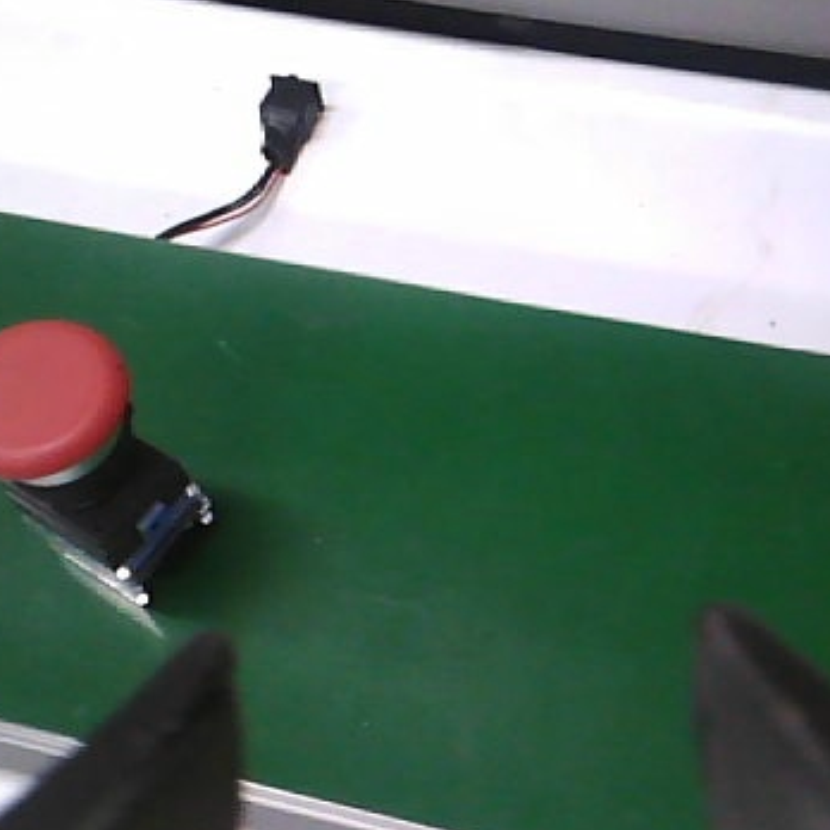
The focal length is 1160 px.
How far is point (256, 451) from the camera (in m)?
0.32
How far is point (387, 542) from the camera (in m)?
0.31
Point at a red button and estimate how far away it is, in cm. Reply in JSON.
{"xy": [39, 394], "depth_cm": 23.6}
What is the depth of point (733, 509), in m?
0.31
